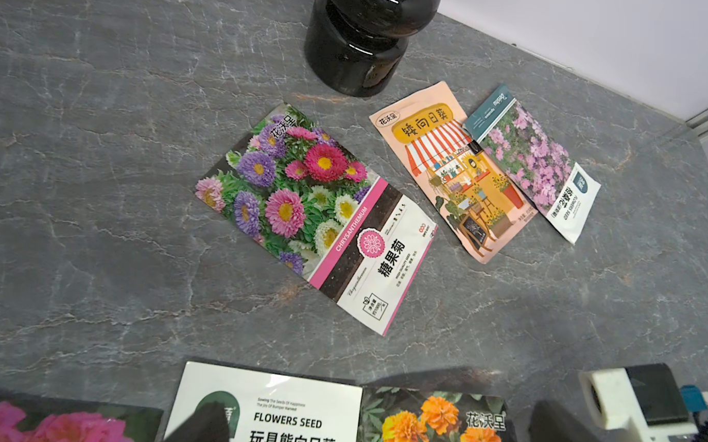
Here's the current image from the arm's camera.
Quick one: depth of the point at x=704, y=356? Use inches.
14.8
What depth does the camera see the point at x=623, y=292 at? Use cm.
36.9
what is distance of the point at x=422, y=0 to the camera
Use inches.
10.7
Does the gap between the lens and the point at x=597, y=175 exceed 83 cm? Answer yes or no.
No
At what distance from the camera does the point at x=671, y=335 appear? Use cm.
37.0
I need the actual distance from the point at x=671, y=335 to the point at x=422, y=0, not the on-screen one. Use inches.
16.8
